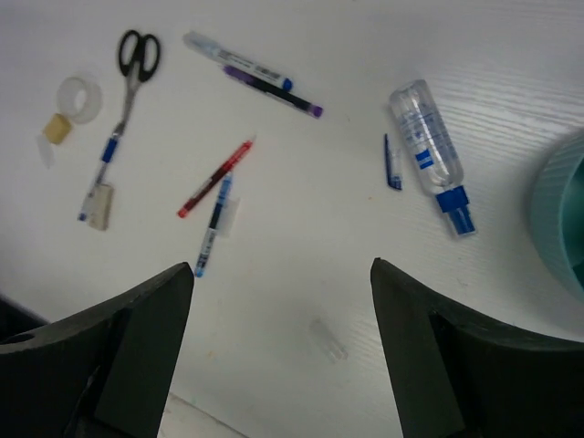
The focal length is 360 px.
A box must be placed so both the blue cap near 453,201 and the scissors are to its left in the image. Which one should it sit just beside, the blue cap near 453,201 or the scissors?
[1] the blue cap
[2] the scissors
1
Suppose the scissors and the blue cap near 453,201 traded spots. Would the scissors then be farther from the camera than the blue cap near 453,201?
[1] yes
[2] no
2
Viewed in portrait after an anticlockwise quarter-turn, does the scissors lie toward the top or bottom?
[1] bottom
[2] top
1
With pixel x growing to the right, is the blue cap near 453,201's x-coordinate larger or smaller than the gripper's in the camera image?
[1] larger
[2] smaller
1
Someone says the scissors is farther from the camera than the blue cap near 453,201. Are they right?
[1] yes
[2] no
1
